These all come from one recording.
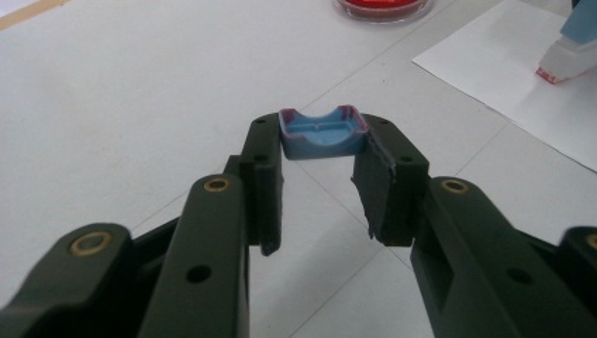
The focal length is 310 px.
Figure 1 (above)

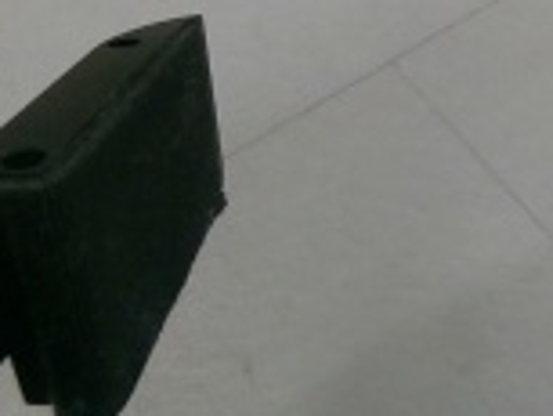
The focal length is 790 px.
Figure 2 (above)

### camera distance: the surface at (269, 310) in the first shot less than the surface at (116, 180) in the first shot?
yes

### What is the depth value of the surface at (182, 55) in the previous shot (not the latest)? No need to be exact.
roughly 9 inches

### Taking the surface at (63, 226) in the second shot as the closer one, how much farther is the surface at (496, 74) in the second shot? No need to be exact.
roughly 4 inches

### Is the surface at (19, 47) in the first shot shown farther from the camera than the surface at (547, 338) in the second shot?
yes

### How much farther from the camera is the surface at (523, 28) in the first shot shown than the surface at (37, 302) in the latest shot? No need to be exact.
5 inches

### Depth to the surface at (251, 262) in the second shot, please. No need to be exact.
roughly 6 inches

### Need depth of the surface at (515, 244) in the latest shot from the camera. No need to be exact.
roughly 6 inches

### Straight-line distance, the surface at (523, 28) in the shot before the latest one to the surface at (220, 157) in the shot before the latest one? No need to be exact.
roughly 9 inches

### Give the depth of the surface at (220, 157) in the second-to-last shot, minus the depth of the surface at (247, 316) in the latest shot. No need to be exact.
1 inch

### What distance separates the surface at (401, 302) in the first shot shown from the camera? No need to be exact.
roughly 5 inches

